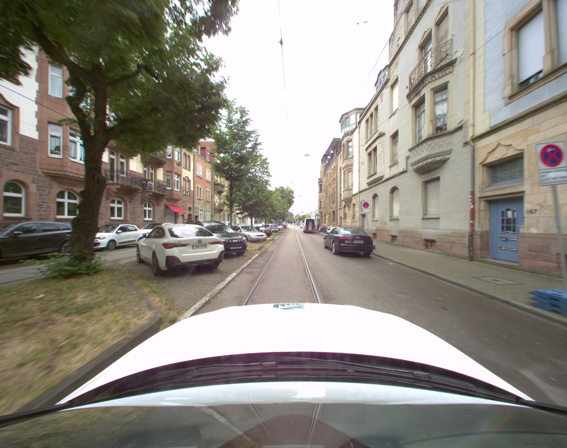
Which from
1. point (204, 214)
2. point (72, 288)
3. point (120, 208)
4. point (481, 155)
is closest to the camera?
point (72, 288)

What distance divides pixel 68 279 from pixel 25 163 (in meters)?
12.7

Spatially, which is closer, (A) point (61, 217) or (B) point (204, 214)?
(A) point (61, 217)

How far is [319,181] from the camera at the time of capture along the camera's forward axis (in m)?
50.1

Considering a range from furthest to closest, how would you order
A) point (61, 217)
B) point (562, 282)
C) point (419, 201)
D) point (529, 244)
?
point (61, 217) → point (419, 201) → point (529, 244) → point (562, 282)

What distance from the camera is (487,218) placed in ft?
25.6

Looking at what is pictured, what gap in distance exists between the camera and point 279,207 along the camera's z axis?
32299 mm

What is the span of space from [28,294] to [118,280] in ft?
4.42

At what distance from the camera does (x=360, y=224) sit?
21634 mm

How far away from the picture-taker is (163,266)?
5.71m

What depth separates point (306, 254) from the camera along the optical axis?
10842 mm

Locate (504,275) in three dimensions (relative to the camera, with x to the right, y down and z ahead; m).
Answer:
(6.14, 1.46, 6.00)

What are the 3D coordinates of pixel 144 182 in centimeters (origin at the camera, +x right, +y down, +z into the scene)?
(-1464, -405, 2169)

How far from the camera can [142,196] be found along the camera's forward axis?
21.0m

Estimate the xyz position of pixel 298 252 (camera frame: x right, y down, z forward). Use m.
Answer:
(0.57, 1.56, 11.40)

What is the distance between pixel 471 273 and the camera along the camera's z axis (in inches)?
250

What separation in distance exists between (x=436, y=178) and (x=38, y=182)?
22.2m

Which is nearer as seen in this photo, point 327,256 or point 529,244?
point 529,244

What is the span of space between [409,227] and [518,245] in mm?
6103

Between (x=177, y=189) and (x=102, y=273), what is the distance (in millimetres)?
24187

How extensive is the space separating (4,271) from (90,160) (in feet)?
16.9

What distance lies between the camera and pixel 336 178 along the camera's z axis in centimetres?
3244

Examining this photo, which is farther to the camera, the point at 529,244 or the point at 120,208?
the point at 120,208
